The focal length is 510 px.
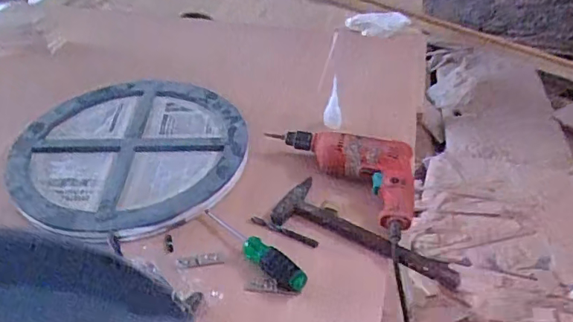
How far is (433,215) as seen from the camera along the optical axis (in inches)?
75.32

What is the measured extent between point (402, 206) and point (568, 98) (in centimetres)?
200.1

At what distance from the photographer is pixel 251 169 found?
0.889m

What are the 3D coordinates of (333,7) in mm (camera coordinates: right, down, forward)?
(144, -478, 1577)

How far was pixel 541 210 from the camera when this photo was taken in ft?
6.160

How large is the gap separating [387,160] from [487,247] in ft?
3.717

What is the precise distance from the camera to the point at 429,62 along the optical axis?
2382 mm

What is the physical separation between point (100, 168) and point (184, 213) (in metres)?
0.190

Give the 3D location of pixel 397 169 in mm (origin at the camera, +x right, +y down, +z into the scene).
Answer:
(172, 13, 790)

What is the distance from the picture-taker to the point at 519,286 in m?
1.657

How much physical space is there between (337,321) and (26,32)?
105.1cm

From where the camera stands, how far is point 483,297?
5.257ft

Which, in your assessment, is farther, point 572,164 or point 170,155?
point 572,164

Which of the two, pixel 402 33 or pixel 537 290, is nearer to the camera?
pixel 402 33

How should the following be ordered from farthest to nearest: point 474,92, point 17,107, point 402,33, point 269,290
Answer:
point 474,92 → point 402,33 → point 17,107 → point 269,290

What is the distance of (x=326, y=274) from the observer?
72.3 centimetres

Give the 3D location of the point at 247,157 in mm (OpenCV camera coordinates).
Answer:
(-69, -6, 888)

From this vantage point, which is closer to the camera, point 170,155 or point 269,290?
point 269,290

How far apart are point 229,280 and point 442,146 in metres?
1.731

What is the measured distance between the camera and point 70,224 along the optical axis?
75.6cm

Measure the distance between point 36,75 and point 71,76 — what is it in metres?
0.084

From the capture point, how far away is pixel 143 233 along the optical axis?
756mm

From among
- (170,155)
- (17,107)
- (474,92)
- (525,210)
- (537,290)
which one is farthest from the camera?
(474,92)
